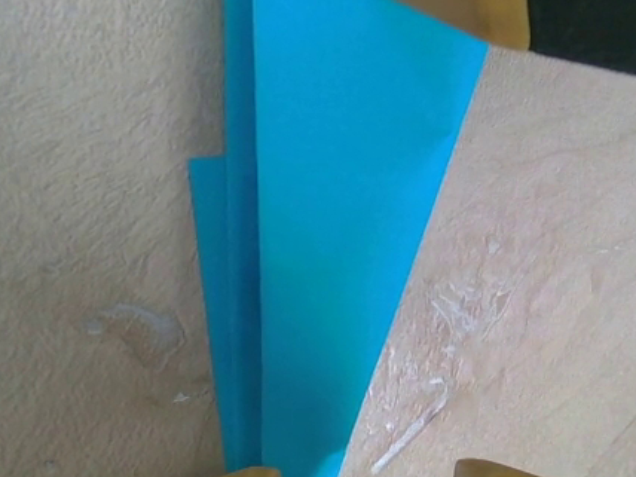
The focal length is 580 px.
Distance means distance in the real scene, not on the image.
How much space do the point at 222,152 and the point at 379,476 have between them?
74 mm

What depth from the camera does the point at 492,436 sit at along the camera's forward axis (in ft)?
0.462

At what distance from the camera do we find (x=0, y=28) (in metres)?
0.079

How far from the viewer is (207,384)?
9.8 cm

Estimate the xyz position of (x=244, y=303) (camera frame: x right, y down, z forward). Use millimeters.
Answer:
(-12, 11, 95)

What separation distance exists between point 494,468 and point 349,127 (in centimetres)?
5.8

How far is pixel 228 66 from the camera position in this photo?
0.095 metres

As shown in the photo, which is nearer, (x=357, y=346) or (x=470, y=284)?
(x=357, y=346)

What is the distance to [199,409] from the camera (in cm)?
9.7

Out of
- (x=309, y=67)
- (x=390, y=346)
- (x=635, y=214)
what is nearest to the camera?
(x=309, y=67)

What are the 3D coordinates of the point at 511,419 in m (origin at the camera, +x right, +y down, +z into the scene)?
(0.050, 0.047, 0.145)

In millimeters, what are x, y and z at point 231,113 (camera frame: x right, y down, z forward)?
(-14, -20, 96)

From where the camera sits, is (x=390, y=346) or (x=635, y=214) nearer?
(x=390, y=346)

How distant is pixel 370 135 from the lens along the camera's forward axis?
98 mm

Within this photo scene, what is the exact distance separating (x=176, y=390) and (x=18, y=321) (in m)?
0.026

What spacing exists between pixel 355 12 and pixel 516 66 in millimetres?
60

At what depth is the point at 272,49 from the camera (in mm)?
93

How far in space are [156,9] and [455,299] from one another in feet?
0.273

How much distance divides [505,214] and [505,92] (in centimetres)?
2.9

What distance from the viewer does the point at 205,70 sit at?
0.095 metres

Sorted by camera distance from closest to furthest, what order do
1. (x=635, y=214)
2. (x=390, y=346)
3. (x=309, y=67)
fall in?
(x=309, y=67), (x=390, y=346), (x=635, y=214)

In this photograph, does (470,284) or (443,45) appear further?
(470,284)

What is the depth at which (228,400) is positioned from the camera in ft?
0.320
